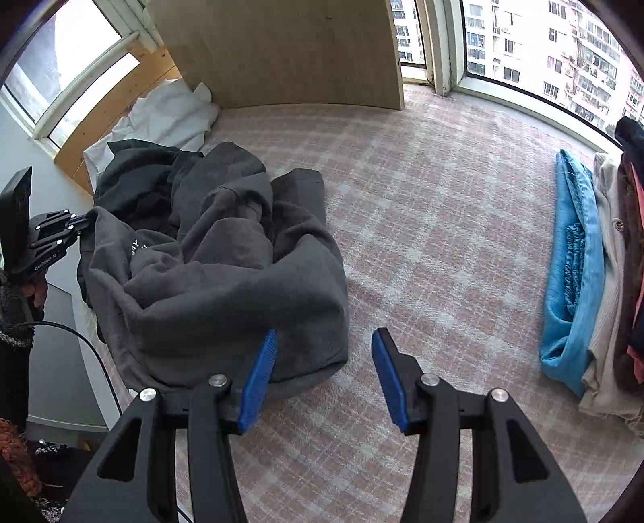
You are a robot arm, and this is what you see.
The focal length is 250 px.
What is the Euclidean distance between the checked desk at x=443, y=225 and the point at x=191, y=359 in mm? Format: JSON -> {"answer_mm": 215}
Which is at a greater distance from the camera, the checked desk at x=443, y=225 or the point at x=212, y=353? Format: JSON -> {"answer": "checked desk at x=443, y=225"}
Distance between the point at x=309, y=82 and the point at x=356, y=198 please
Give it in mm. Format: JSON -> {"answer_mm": 255}
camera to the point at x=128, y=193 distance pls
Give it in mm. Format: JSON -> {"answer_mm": 281}
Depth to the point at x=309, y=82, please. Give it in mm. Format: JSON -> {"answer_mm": 321}
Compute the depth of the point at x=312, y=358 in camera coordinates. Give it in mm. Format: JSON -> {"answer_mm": 137}
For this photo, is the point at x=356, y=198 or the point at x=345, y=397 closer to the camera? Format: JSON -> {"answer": "point at x=345, y=397"}
